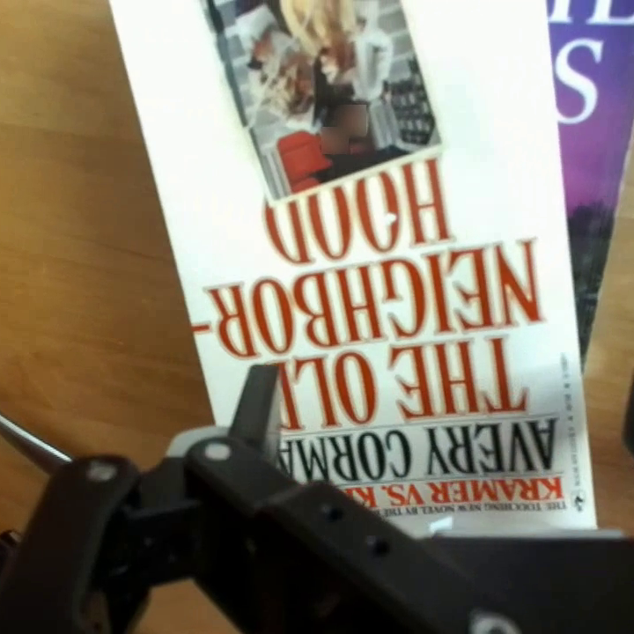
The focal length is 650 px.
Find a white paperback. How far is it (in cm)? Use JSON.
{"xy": [381, 283], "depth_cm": 17.4}
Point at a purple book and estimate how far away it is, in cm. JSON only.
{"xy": [600, 29], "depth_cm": 15.8}
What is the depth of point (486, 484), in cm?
18.3
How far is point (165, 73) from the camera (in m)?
0.17
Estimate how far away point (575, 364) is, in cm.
16.8
